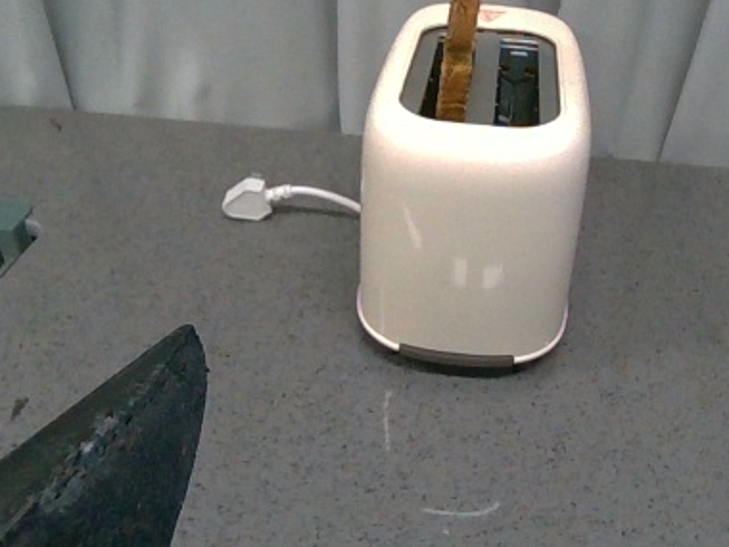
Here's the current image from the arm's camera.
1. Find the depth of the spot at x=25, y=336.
0.518 meters
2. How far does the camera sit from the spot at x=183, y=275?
0.565 meters
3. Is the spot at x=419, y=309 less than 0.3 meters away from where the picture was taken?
No
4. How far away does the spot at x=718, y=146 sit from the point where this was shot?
0.669 meters
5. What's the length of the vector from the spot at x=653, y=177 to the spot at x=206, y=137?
0.417 meters
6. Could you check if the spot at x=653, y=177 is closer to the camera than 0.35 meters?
No
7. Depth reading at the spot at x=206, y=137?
0.733 meters
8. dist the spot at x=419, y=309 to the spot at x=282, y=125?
0.363 meters
